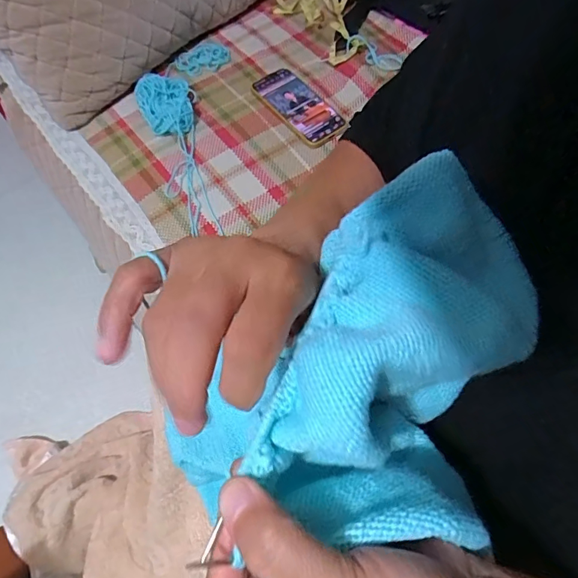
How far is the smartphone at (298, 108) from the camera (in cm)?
68.5
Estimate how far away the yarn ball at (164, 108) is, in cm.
66.5
